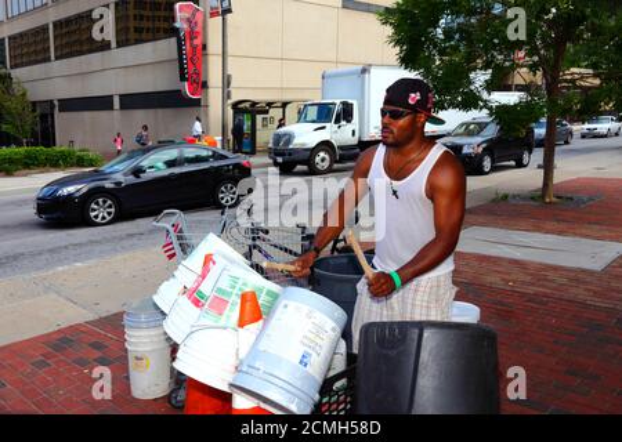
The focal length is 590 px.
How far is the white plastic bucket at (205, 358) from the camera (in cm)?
265.8
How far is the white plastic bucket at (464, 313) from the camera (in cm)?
312.4
